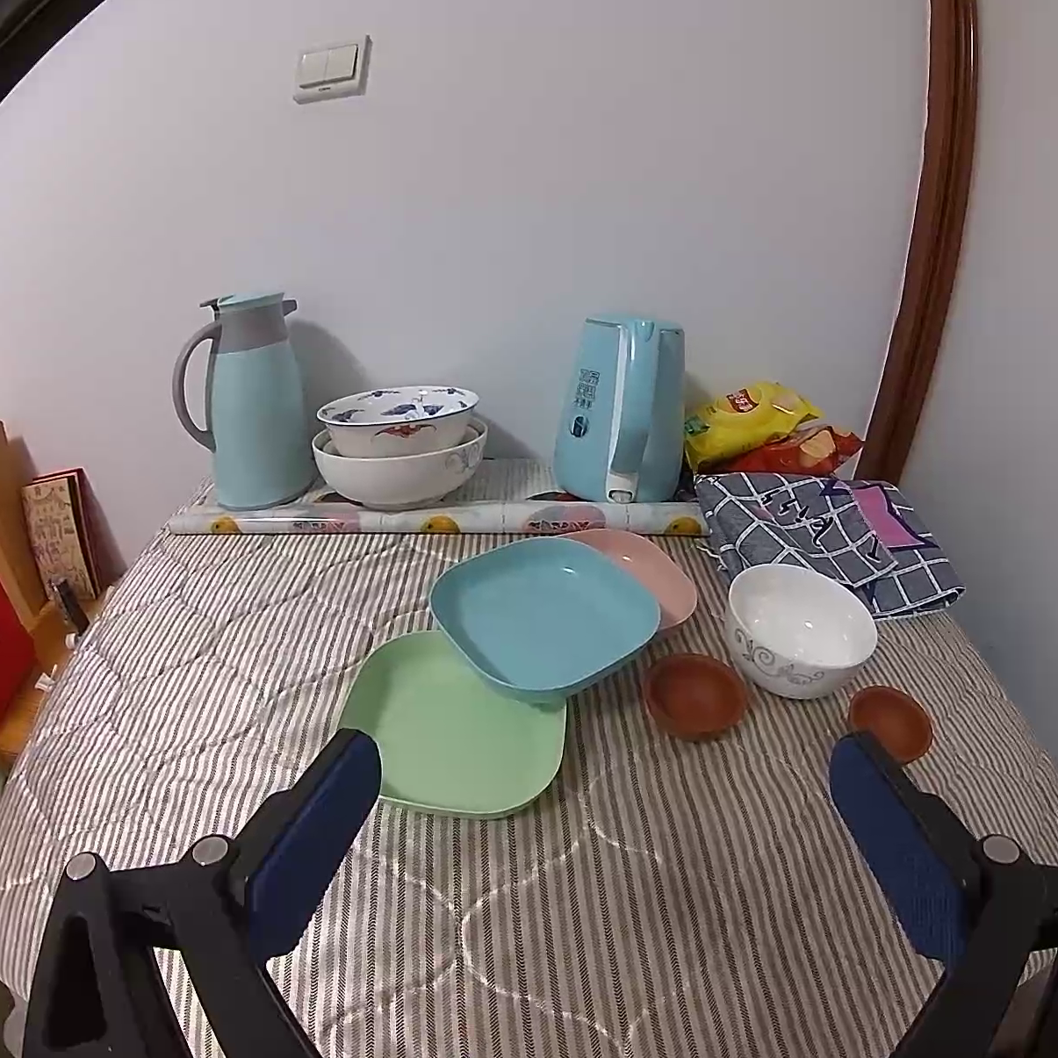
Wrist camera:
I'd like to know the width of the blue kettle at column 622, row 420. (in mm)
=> roughly 128 millimetres
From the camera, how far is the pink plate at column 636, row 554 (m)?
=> roughly 0.504 metres
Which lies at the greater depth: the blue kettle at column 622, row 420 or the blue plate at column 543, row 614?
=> the blue kettle
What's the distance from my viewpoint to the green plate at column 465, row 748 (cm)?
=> roughly 33.0 centimetres
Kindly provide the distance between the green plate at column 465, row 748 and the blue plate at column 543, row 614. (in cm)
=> roughly 11.5 centimetres
